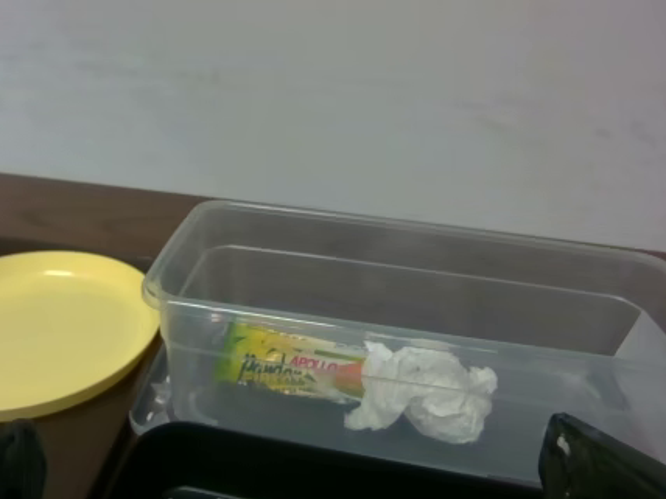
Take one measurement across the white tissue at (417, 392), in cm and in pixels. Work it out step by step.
Real span ≈ 6.5 cm
Opposite edges: (363, 385), (490, 402)
Span in the image = √((490 − 363)² + (402 − 385)²) = 128 px
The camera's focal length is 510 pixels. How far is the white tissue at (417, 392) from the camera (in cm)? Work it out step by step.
Depth = focal length × real span / span in the image = 510 × 6.5 / 128 = 25.9 cm
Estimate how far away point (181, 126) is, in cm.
58.9
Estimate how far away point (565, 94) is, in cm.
52.6
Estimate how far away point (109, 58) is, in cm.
56.0
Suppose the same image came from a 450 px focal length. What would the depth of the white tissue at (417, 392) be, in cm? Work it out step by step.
Depth = focal length × real span / span in the image = 450 × 6.5 / 128 = 22.9 cm
